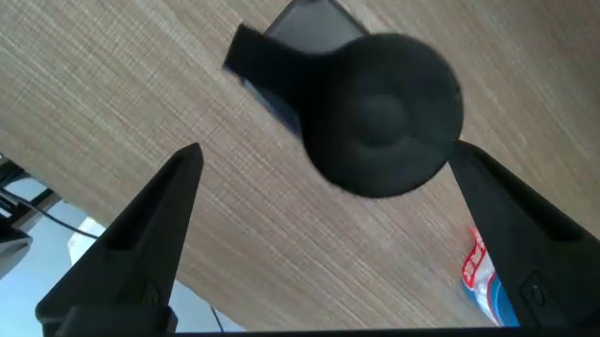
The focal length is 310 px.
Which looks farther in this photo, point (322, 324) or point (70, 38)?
point (322, 324)

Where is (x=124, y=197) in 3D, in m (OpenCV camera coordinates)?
(-0.116, 0.019, 0.207)

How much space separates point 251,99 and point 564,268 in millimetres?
167

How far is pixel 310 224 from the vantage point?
220mm

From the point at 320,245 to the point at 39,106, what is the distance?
0.199 meters

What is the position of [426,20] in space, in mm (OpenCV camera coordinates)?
(76, -89, 188)

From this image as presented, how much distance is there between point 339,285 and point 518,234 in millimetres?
169

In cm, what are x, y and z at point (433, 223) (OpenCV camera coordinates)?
(9.6, 3.9, 22.4)

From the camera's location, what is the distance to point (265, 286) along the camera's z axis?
9.12 inches

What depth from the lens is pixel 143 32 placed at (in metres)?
0.182

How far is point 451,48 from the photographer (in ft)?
0.633

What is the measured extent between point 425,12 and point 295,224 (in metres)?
0.157

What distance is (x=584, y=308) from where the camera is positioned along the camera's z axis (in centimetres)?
6.5

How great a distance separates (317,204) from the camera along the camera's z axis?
216 mm

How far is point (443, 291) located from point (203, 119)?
217mm

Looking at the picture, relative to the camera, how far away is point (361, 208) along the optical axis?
0.219 meters

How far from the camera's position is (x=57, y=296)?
63 mm

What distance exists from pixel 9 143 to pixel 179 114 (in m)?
0.107

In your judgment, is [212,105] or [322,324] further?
[322,324]

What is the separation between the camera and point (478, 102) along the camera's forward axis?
20.2 centimetres
